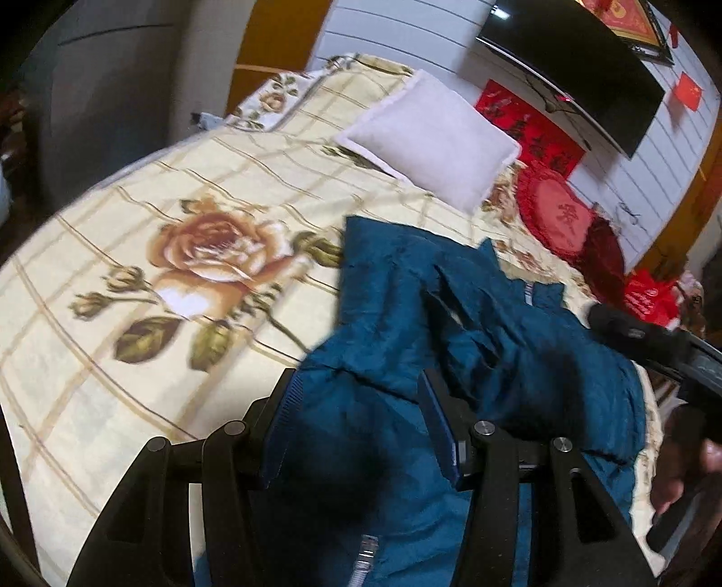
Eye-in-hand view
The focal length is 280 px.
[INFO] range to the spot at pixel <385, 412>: 18 cm.
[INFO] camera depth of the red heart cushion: 80 cm.
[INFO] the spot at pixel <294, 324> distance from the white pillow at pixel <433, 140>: 56 cm.
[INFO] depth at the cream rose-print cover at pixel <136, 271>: 21 cm.
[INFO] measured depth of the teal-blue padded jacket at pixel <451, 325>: 23 cm.
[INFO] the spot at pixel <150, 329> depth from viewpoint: 18 cm.
